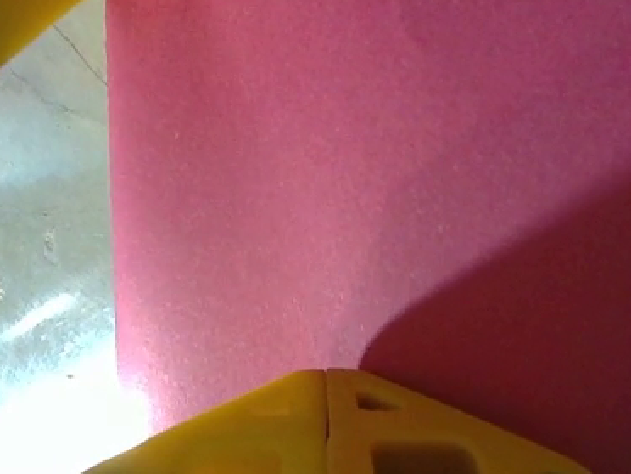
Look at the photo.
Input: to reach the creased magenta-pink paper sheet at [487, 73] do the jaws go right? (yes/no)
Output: Yes
